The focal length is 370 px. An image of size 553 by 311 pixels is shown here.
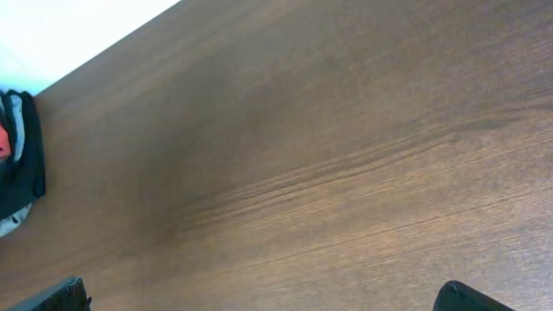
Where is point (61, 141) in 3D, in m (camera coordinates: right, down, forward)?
(-0.429, -0.027, 0.715)

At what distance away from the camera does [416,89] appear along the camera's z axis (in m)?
0.44

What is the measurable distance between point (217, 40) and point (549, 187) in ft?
1.59

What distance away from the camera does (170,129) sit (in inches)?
23.38

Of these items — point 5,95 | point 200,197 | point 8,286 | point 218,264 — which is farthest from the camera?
point 5,95

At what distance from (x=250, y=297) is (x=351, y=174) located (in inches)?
7.76

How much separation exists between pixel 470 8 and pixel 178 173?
0.44m

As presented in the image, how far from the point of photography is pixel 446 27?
1.462ft

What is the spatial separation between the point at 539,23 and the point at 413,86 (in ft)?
0.45

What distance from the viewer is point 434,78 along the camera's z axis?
0.43m

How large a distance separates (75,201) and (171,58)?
308 millimetres

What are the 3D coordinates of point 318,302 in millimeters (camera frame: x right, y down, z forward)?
(48, 168, 420)

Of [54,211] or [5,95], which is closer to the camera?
[54,211]

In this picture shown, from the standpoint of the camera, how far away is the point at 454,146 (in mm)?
405

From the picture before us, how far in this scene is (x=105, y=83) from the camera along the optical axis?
70.3cm

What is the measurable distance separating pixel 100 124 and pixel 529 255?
26.25 inches

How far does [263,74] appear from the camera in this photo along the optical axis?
542 millimetres

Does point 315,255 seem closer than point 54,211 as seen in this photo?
Yes

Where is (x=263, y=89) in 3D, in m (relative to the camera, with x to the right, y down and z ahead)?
(-0.019, -0.095, 0.535)

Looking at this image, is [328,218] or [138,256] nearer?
[328,218]

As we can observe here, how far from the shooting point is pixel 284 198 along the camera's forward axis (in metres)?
0.47

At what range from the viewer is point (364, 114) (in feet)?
1.51

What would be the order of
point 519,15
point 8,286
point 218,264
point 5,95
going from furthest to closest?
point 5,95, point 8,286, point 218,264, point 519,15
